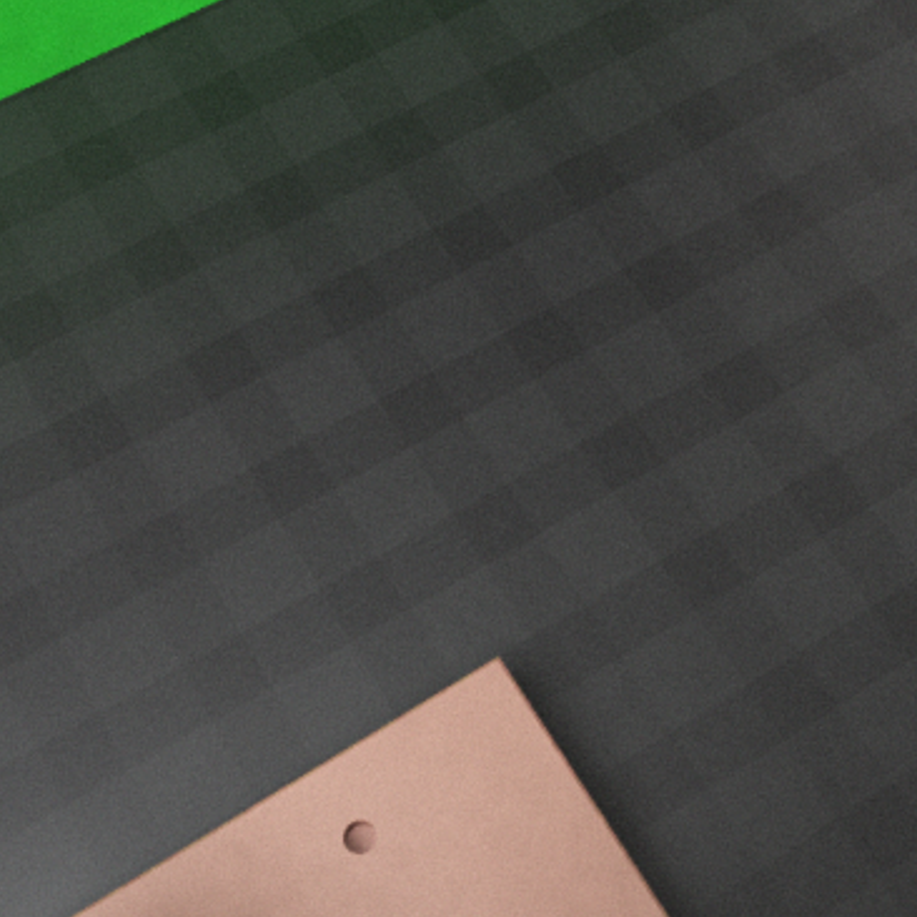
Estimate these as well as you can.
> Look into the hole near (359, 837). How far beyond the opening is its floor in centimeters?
0.3
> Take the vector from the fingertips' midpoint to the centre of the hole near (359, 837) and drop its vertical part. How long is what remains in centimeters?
2.7
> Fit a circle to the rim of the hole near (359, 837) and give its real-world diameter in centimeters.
0.4
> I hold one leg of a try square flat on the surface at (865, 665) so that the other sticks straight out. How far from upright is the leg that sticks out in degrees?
0
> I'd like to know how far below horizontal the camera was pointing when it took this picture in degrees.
65
